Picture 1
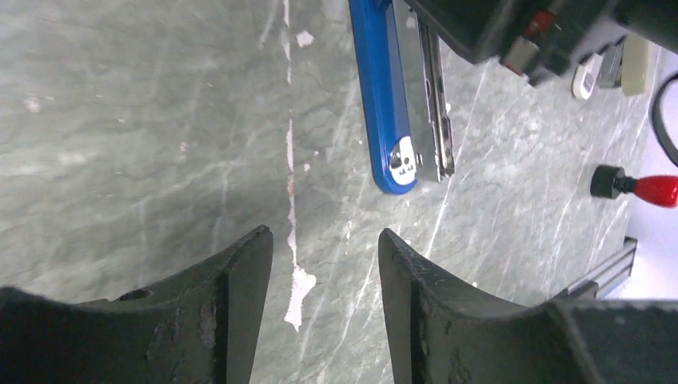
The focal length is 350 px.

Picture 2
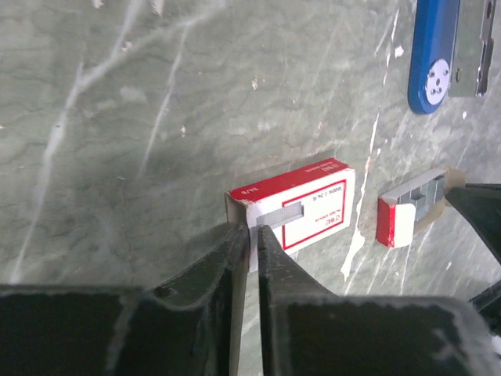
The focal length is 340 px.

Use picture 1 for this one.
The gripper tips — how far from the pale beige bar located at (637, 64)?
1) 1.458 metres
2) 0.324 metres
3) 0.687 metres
2) 0.324 metres
